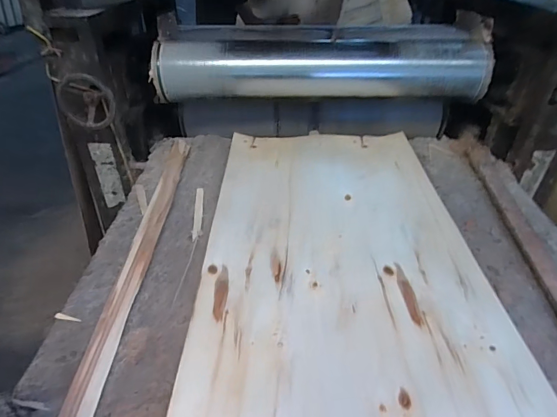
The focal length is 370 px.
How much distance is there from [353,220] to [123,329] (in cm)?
57.9

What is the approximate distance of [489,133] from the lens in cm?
135.4

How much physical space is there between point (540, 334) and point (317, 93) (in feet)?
3.23

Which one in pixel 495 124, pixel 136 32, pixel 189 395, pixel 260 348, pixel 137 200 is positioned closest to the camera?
pixel 189 395

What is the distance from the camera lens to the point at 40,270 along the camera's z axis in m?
2.15

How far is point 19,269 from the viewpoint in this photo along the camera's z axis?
201.5 cm

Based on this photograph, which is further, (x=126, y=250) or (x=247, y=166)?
(x=247, y=166)

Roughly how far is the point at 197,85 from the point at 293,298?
83.3 centimetres

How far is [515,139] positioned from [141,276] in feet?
3.95

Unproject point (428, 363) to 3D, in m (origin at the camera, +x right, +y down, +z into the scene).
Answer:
(0.262, 0.272, 0.645)

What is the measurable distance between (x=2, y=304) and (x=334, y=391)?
1.68 metres

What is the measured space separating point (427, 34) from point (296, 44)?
430 mm

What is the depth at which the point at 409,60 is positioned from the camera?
116.6 centimetres

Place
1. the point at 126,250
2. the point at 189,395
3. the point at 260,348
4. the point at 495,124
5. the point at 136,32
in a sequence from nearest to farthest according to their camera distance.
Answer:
the point at 189,395, the point at 260,348, the point at 126,250, the point at 495,124, the point at 136,32

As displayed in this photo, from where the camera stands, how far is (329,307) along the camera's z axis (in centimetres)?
74.0

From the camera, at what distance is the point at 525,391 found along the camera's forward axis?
608 mm

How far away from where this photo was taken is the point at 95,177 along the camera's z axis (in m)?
1.26

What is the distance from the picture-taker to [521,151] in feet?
3.91

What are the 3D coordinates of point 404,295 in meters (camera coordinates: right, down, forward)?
(0.260, 0.180, 0.764)

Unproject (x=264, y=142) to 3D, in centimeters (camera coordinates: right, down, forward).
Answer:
(-4.7, -22.9, 128.2)

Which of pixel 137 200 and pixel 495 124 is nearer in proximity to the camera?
pixel 137 200

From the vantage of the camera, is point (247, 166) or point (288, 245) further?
point (247, 166)

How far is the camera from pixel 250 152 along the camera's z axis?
122.6cm
